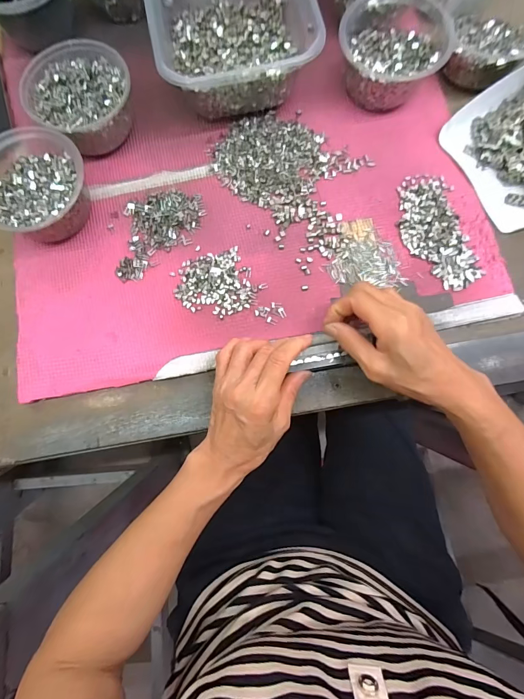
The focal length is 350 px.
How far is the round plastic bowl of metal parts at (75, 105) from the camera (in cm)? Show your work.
Opposite edges: (82, 38), (83, 156)
Physical size ≈ 13.4 cm
Size in the image = sqrt((83 - 82)^2 + (156 - 38)^2) = 118 px
Distance = focal length * physical size / size in the image = 350 * 13.4 / 118 = 39.7 cm
